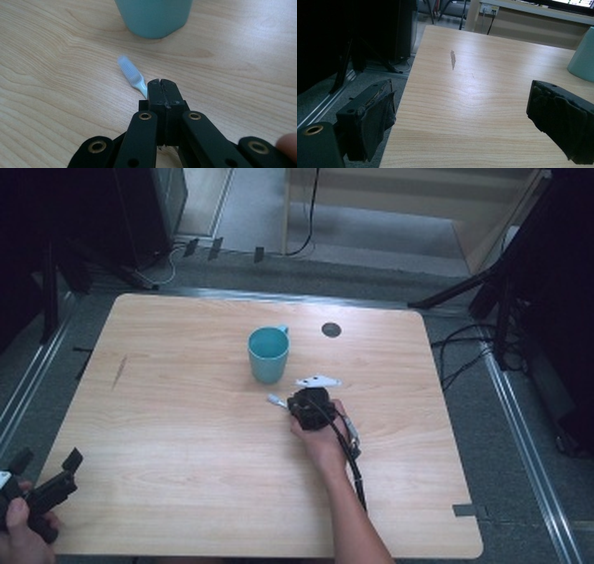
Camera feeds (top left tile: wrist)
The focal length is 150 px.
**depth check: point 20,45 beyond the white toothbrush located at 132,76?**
yes

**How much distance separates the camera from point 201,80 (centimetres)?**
Looks like 12.6 centimetres.

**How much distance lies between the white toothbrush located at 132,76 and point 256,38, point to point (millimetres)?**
It comes to 119 millimetres.

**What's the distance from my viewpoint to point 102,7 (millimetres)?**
189 millimetres or so.

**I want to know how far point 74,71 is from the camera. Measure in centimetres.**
14.7 centimetres, roughly.

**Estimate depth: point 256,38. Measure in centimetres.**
13.9 centimetres, roughly.

